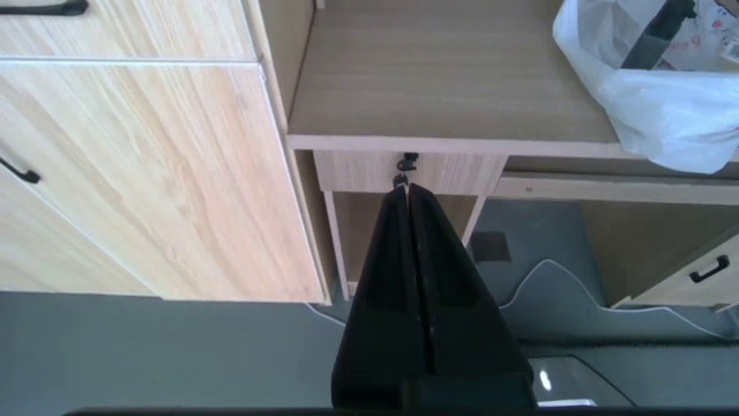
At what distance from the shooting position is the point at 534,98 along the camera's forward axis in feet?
1.875

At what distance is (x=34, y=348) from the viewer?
42.24 inches

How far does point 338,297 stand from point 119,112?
0.800 metres

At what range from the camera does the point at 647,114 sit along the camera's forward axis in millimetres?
484

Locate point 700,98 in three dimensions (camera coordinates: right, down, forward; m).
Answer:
(0.413, -0.144, 0.461)

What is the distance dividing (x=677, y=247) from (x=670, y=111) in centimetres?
59.1

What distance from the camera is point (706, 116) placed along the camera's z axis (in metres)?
0.464

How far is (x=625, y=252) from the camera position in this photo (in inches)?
42.31

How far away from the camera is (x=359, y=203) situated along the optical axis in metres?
1.177

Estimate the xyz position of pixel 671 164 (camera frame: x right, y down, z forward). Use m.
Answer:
(0.405, -0.067, 0.495)

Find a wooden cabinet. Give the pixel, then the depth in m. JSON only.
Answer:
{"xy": [150, 173], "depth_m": 0.620}

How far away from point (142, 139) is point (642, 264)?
3.901 ft

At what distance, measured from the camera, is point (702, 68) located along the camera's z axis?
556 mm

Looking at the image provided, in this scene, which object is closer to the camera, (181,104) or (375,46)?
(181,104)

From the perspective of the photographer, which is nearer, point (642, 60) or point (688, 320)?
point (642, 60)

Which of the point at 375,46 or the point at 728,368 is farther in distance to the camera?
the point at 728,368

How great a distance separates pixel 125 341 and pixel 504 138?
45.68 inches

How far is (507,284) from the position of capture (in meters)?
1.179
